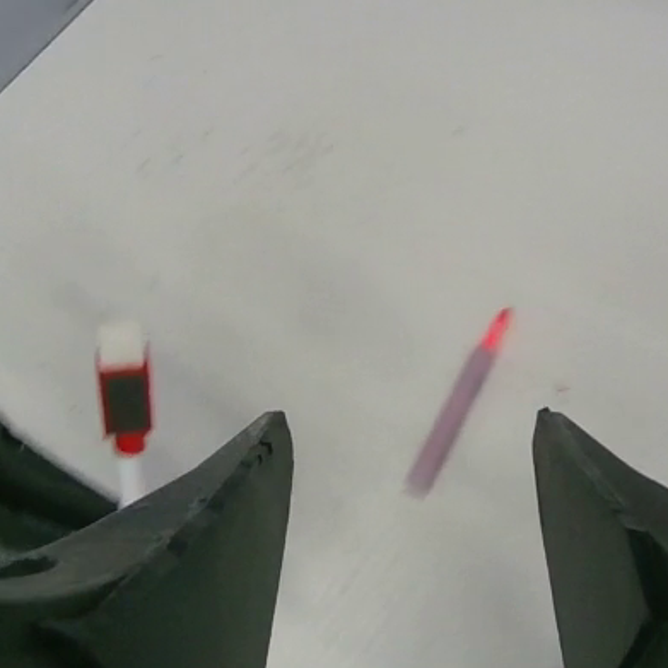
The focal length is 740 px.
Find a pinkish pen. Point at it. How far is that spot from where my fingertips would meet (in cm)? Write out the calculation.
Where the fingertips would meet: at (415, 429), depth ~ 14.9 cm
Pinkish pen: at (443, 436), depth ~ 35.3 cm
Ahead = object depth - fingertip depth = 35.3 - 14.9 = 20.4 cm
Right of the fingertips ~ 1.2 cm
Down from the fingertips ~ 2.8 cm
Distance = sqrt(ahead**2 + right**2 + down**2) = sqrt(20.4**2 + 1.2**2 + 2.8**2) = 20.6 cm
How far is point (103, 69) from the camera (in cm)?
53.9
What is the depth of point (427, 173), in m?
0.431
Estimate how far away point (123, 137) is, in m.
0.501
